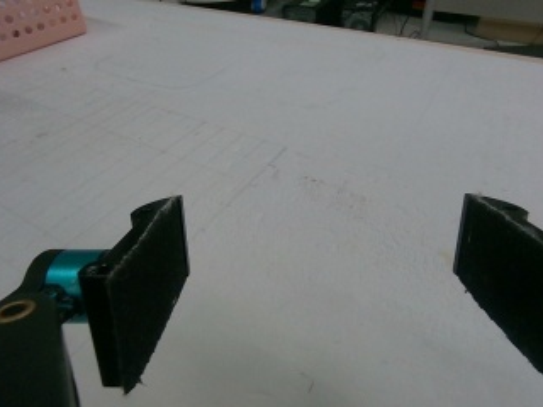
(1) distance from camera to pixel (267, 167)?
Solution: ~25.2 centimetres
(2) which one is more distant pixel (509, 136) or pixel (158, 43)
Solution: pixel (158, 43)
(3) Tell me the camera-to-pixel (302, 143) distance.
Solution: ~27.3 centimetres
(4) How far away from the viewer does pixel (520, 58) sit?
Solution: ~38.3 centimetres
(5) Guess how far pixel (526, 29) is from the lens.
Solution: ~193.5 centimetres
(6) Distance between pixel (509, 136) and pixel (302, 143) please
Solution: ~15.7 centimetres
